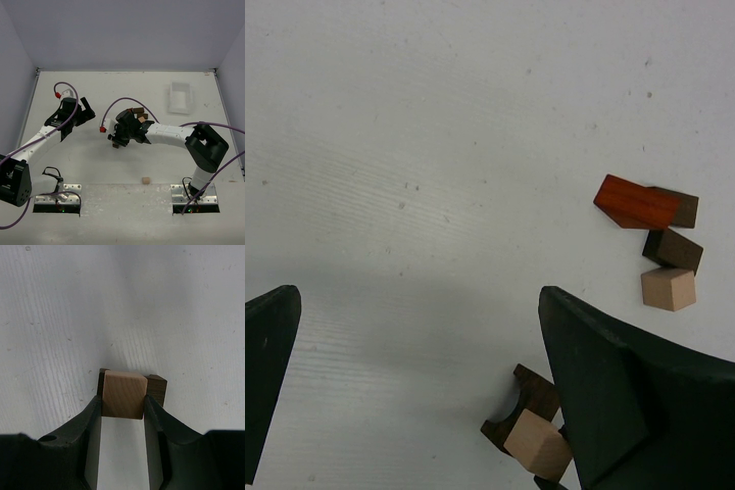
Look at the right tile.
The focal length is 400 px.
(1) The tan cube @ (668, 289) closer than 60 cm to the fingertips?
Solution: Yes.
